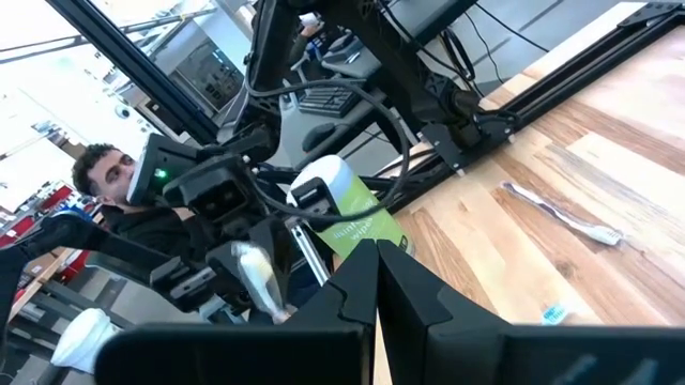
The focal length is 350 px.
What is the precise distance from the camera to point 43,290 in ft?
8.933

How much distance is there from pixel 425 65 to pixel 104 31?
1.583 feet

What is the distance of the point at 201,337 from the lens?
0.035 m

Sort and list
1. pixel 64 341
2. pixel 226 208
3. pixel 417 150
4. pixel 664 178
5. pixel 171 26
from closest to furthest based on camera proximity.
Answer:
1. pixel 226 208
2. pixel 664 178
3. pixel 417 150
4. pixel 64 341
5. pixel 171 26

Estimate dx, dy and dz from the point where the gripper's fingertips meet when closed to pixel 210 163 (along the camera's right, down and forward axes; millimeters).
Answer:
(-129, -46, 201)

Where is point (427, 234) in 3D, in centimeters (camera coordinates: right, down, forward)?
(14.6, 7.1, 60.1)

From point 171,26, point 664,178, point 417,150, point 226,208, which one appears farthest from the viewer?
point 171,26

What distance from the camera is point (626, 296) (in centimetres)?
35.7

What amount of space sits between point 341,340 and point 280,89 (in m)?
0.407

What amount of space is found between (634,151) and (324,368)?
58.7 centimetres

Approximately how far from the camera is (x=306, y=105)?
1377 millimetres

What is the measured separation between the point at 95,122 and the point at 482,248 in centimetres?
430.2

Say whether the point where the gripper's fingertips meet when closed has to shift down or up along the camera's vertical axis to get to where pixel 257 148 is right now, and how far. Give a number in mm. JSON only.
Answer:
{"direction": "up", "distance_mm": 69}

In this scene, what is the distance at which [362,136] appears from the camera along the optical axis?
2.731 m

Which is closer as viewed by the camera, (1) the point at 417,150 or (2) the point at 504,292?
(2) the point at 504,292

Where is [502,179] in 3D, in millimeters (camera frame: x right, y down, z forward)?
(267, -25, 580)

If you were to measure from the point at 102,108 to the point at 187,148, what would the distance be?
13.697ft

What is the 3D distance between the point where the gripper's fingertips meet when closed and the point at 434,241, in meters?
0.498

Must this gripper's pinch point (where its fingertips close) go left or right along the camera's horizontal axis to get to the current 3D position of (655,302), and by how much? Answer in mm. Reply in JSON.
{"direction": "right", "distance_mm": 297}

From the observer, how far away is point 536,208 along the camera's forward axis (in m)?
0.500

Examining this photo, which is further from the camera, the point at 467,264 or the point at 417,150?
the point at 417,150

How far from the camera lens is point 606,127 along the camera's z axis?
51.9 centimetres

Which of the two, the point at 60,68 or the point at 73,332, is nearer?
the point at 73,332

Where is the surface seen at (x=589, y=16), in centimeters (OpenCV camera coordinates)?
(164.9, -118.7, 230.6)

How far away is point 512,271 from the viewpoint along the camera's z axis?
45.7 cm

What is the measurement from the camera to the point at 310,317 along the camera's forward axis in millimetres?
61

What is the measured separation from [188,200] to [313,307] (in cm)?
26.8
